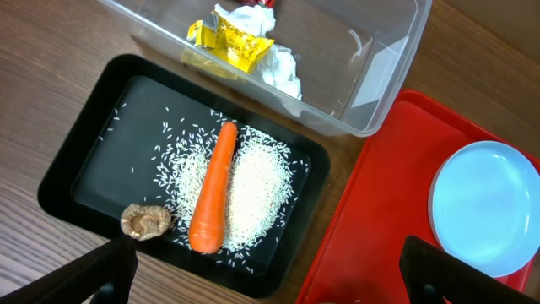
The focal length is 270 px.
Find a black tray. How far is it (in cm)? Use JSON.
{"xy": [90, 186], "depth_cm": 31.3}
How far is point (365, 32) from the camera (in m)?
0.38
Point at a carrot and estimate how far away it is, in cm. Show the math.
Position in the image: (207, 226)
Edge pixels: (204, 252), (218, 135)
Apparent span = √((218 - 204)² + (252 - 135)²) = 118 px
True span ≈ 13.2 cm
Depth = focal length · true span / apparent span = 270 · 13.2 / 118 = 30.2 cm
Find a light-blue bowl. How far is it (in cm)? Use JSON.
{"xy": [484, 194], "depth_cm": 39.5}
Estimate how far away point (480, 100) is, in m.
0.41
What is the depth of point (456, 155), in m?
0.38
